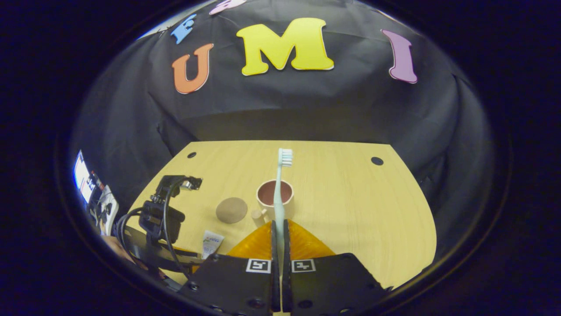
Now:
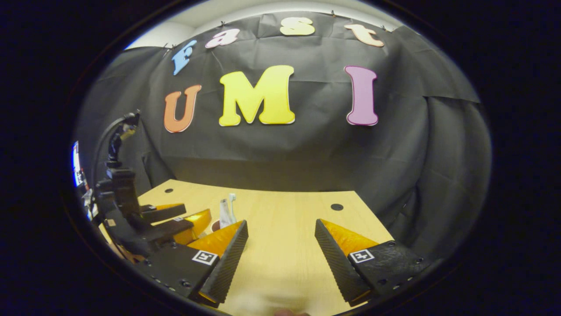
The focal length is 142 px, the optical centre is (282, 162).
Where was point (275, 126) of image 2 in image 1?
[312, 72]
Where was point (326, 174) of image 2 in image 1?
[365, 125]
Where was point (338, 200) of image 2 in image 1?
[377, 154]
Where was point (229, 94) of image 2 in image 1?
[251, 44]
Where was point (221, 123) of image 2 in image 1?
[244, 72]
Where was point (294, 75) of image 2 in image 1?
[326, 27]
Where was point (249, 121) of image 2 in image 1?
[279, 67]
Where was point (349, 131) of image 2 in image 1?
[390, 85]
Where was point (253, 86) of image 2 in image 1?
[279, 35]
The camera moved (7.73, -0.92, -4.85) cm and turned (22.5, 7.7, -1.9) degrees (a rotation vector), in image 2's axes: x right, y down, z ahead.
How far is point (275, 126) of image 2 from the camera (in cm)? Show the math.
Match in image 1: (312, 72)
Lens distortion: too large to triangulate
Depth ~ 55.9 cm
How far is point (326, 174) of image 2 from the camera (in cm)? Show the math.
Match in image 1: (365, 125)
Lens distortion: too large to triangulate
Depth ~ 60.3 cm
